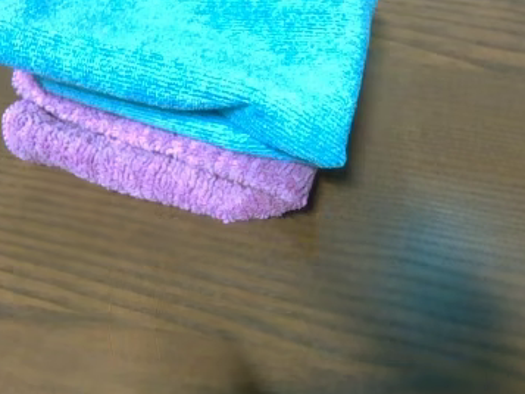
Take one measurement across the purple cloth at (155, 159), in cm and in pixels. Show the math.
Real size ≈ 14.6 cm
Opposite edges: (7, 110), (300, 207)
Apparent size = √((300 − 7)² + (207 − 110)²) = 309 px
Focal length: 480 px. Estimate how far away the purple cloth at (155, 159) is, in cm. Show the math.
Distance = focal length × real size / apparent size = 480 × 14.6 / 309 = 22.7 cm
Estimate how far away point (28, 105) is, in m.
0.221
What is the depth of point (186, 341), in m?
0.194
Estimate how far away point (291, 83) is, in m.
0.189
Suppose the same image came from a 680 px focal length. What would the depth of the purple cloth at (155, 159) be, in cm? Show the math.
Distance = focal length × real size / apparent size = 680 × 14.6 / 309 = 32.1 cm
